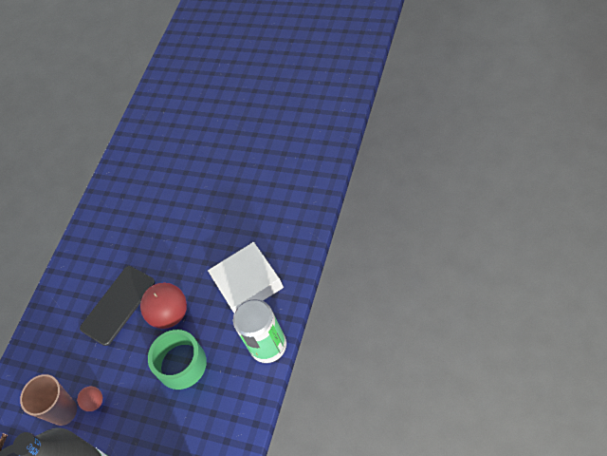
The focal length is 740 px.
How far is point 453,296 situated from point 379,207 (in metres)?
0.355

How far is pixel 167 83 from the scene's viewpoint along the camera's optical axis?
66.18 inches

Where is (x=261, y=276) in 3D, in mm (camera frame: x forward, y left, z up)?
(1326, 76, -88)

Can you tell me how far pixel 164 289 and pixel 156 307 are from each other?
36mm

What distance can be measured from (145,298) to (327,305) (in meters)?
0.809

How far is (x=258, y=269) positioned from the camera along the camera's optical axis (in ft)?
4.382

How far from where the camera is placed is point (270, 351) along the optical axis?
1235 mm

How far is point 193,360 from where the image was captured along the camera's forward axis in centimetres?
124.9

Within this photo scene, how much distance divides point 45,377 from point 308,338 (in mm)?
874

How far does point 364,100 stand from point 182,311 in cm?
58.9

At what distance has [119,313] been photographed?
4.498 feet

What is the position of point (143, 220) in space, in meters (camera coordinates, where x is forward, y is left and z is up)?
(1.485, 0.324, 0.014)

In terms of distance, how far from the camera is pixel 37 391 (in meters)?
1.256

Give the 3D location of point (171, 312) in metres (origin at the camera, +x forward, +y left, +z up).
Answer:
(1.293, 0.234, -0.148)

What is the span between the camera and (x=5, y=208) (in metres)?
2.426

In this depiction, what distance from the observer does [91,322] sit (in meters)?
1.371

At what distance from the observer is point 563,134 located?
218.4 centimetres

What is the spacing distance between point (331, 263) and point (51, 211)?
961 mm
